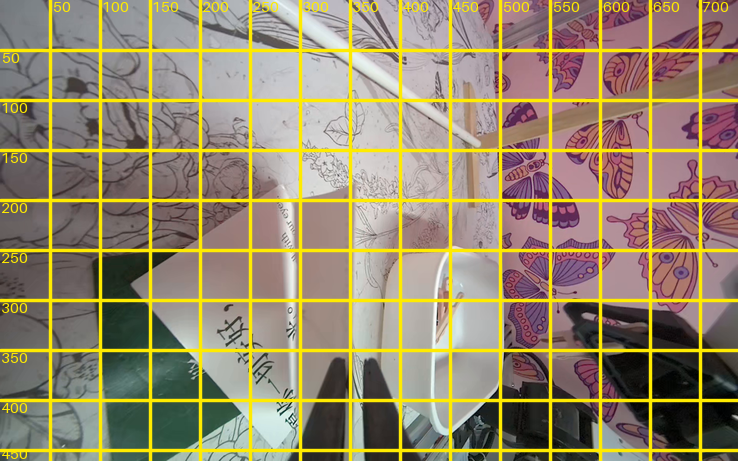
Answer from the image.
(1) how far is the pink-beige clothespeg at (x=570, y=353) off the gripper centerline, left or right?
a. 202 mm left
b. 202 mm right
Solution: b
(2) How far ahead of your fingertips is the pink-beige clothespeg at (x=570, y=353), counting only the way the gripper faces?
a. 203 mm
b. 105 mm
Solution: b
